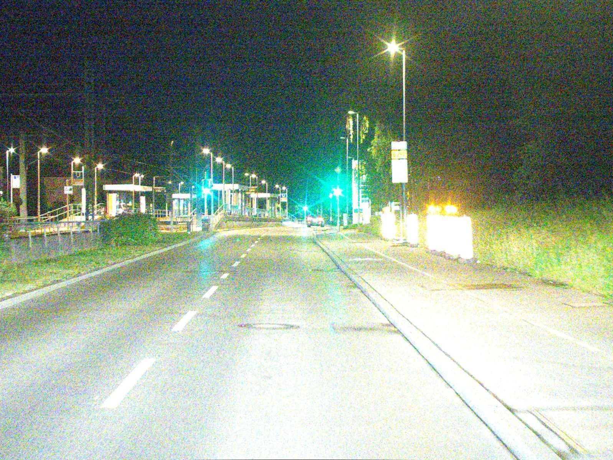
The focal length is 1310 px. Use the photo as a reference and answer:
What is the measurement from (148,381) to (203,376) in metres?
0.59

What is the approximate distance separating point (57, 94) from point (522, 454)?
36.6 metres

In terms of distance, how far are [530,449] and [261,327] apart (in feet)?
29.7

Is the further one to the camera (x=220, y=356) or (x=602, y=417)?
(x=220, y=356)

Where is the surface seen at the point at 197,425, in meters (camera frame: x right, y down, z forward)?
(-0.76, 1.35, 9.15)

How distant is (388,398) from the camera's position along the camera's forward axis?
418 inches

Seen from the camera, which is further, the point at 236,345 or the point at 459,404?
the point at 236,345

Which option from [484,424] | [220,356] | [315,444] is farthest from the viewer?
[220,356]

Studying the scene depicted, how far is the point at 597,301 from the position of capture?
19334 mm

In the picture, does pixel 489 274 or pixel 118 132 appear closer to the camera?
pixel 489 274

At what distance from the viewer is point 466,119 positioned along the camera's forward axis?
249ft

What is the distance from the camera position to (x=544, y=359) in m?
12.5

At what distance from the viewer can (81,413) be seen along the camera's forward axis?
9679 millimetres

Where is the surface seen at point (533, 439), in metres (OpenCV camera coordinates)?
(1.44, 1.31, 8.31)

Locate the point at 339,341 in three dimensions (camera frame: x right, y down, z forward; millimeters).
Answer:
(377, 1270, 15070)

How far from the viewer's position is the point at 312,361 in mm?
13088

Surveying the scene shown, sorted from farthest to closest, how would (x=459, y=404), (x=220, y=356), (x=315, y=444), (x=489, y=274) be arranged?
1. (x=489, y=274)
2. (x=220, y=356)
3. (x=459, y=404)
4. (x=315, y=444)

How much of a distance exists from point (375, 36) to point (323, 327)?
52.5 meters

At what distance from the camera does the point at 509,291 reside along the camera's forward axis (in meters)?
22.0

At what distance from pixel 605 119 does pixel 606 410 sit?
39272mm

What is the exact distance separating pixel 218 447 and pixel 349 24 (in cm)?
6322

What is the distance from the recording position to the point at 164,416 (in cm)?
960

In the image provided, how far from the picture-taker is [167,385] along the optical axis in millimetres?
11041
